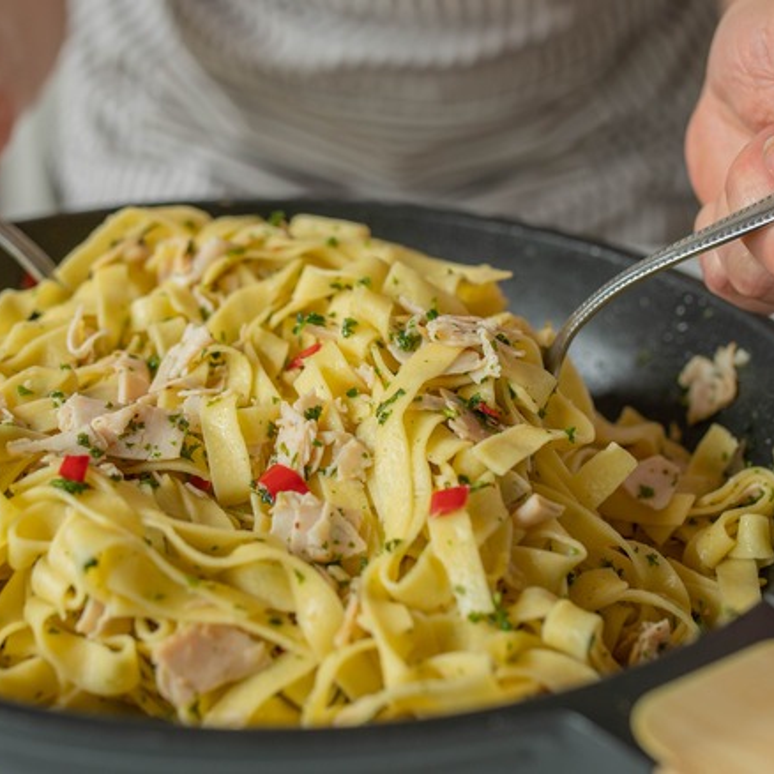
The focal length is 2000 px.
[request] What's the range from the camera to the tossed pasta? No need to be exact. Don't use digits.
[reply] forty-six centimetres
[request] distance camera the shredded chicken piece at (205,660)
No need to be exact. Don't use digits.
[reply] forty-two centimetres
